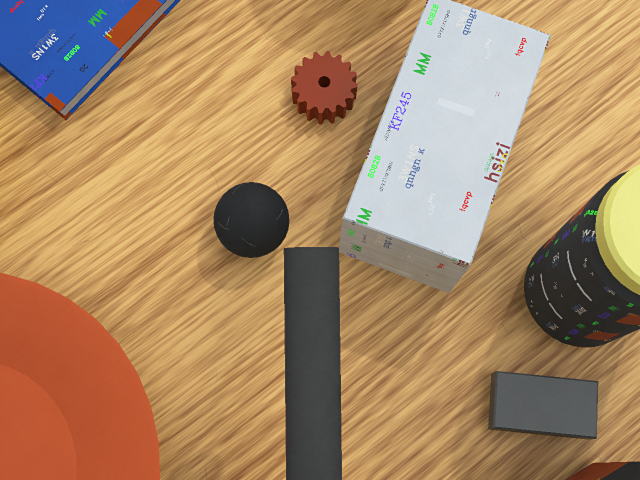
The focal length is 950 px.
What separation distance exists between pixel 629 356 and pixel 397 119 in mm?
180

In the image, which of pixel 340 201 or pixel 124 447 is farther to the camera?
pixel 340 201

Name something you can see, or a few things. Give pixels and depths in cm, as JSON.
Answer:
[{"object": "box", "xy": [442, 144], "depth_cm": 45.4}, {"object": "gear", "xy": [324, 87], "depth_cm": 53.6}]

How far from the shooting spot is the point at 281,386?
498 millimetres

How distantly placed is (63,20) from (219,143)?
111 millimetres

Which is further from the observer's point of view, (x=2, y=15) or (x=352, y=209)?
(x=2, y=15)

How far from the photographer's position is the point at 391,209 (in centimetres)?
44.7

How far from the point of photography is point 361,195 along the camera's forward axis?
17.64 inches

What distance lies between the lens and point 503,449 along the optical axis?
49.1 centimetres

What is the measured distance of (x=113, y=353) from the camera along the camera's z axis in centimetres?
48.3

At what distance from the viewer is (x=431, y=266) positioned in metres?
0.469

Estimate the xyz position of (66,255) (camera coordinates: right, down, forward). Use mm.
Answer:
(-137, 8, 514)

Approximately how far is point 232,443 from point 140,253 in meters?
0.113

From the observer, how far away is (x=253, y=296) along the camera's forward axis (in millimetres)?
509

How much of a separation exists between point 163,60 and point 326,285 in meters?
0.230

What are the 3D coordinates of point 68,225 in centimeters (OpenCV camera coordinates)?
(-13.7, -0.8, 51.8)

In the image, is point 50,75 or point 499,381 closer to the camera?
point 499,381

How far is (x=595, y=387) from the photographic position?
48.4 centimetres
